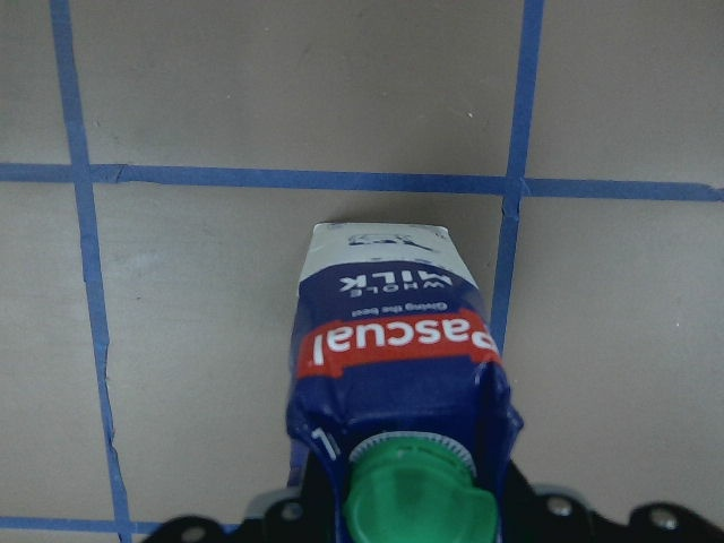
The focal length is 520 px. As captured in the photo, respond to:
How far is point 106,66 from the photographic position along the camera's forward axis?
268 mm

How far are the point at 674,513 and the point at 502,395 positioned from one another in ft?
0.133

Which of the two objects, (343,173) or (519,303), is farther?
(519,303)

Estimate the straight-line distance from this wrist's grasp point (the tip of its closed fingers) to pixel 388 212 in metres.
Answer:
0.160

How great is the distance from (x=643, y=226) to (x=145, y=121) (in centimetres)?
27.9

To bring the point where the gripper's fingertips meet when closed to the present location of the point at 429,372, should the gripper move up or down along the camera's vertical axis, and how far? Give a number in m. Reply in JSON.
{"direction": "up", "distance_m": 0.035}

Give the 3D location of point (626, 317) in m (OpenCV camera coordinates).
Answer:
(0.153, 0.029, 0.311)

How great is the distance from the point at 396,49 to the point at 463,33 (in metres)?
0.034

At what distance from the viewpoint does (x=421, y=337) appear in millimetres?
133

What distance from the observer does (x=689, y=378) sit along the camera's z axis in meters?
0.324

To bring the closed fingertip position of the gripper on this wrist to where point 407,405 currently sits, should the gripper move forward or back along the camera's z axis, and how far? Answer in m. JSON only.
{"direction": "back", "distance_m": 0.037}

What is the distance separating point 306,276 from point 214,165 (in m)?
0.124

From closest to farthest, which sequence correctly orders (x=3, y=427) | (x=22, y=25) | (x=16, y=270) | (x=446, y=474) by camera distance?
(x=446, y=474)
(x=22, y=25)
(x=16, y=270)
(x=3, y=427)

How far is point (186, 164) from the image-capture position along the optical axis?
284 mm

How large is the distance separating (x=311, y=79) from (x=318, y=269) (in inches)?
5.02

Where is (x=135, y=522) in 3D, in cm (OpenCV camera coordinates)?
(-16.0, 17.4, 35.7)

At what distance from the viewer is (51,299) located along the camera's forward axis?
1.008ft

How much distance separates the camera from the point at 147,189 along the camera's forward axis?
0.288 meters

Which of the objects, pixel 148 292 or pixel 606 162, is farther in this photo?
pixel 148 292

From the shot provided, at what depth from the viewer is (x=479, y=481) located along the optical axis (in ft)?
0.415

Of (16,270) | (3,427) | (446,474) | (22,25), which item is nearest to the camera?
(446,474)

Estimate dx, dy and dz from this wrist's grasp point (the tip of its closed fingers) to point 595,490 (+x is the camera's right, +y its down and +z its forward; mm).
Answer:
(141, 89, 190)

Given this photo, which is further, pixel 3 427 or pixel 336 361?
pixel 3 427

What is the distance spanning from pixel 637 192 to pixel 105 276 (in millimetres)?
305

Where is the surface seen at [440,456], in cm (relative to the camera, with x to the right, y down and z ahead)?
(1.6, 4.3, 11.9)

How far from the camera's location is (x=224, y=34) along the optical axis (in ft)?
0.865

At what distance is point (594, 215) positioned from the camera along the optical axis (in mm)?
293
